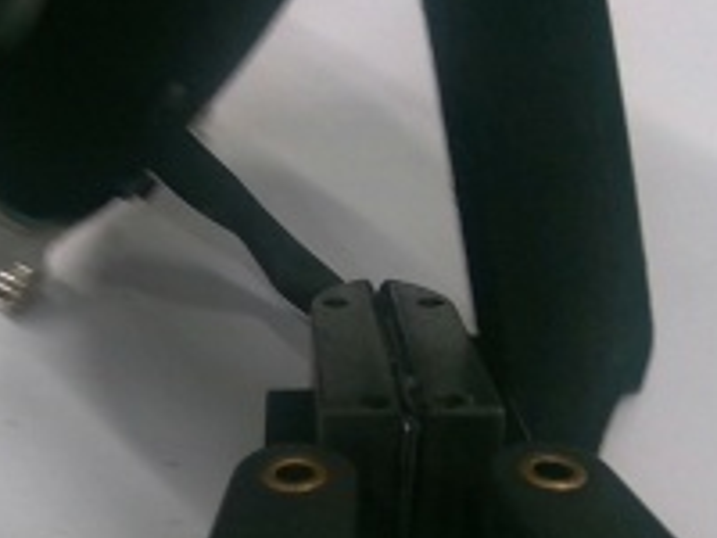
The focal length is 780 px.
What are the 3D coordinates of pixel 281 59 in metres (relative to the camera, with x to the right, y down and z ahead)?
(-0.020, -0.054, 0.202)

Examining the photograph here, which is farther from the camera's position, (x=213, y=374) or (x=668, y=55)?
(x=668, y=55)

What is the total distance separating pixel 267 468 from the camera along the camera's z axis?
0.071 m

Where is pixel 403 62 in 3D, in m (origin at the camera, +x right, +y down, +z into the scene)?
(0.011, -0.054, 0.208)

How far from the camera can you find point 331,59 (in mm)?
205

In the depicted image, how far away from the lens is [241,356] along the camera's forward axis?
0.144m

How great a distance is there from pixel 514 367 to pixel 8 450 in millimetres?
86

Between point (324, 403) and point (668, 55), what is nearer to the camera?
point (324, 403)

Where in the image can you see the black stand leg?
[521, 138]

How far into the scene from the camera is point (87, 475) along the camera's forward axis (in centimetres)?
12.4

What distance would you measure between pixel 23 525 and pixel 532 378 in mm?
82

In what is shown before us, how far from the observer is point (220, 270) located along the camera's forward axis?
15.5 centimetres

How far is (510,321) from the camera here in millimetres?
88

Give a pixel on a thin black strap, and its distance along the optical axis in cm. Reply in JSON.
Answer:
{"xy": [245, 220], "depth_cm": 16.1}

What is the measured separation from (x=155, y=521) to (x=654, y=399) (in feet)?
0.312

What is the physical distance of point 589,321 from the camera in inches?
3.45

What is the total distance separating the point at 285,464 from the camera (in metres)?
0.071

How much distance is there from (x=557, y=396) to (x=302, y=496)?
3.5 cm

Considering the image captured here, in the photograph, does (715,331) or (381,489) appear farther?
(715,331)
